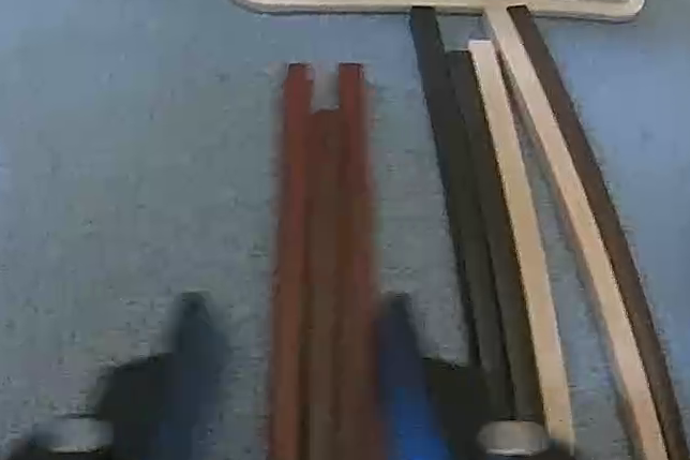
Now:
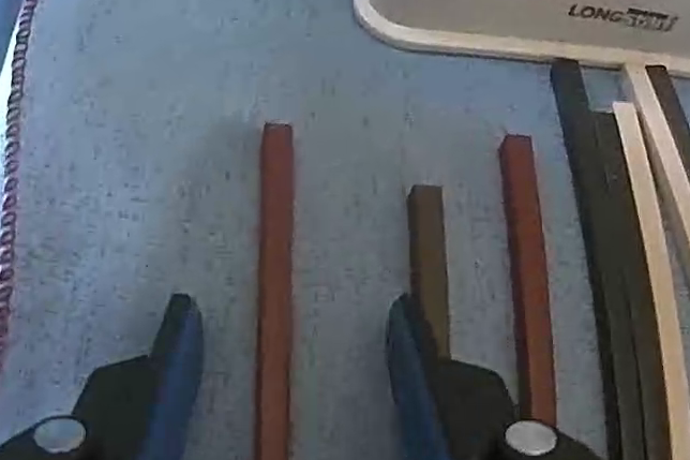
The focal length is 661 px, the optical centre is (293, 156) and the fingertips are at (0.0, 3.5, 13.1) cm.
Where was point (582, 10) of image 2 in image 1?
out of view
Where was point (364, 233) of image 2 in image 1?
[222, 187]
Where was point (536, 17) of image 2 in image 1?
out of view
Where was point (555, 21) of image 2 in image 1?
out of view
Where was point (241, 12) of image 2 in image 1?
out of view
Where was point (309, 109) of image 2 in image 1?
[172, 77]
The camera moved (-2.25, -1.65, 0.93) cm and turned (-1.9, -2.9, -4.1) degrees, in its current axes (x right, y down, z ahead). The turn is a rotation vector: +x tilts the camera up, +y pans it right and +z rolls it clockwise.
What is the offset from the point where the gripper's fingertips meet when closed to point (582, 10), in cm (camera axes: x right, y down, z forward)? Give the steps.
Match in image 1: out of view, so can't triangulate
Depth by eye ≈ 14.3 cm
Right of the camera ≈ 6.8 cm
Down from the camera ≈ -3.5 cm
From the fingertips = (right, down, depth) - fingertips = (6.8, -3.5, 14.3) - (0.0, 3.5, 13.1) = (6.8, -7.0, 1.2) cm
Is that point where the fingertips would close? no
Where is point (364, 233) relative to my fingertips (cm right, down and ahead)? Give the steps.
Match in image 1: (222, 187)
Lens distortion: small
Corrected for the turn = (222, 187) rotated by (1.9, 2.9, 4.1) degrees = (254, 161)
Disparity in x = 254 - 364 = -110 px
Pixels from centre = 254 - 293 = -39 px
Depth = (focal length * move right - pixels from centre * move ahead) / disparity = (661 * (-2.25) - (-39) * 0.93) / (-110) = (-1487.25 - (-36.27)) / (-110) = -1450.98 / (-110) = 13.2 cm
Right of the camera = (x - centre x) * depth / focal length = (364 - 293) * 13.2 / 661 = 1.4 cm
Down from the camera = (y - centre y) * depth / focal length = (233 - 156) * 13.2 / 661 = 1.5 cm
From the fingertips = (right, down, depth) - fingertips = (1.4, 1.5, 13.2) - (0.0, 3.5, 13.1) = (1.4, -2.0, 0.1) cm
Is that point where the fingertips would close? no
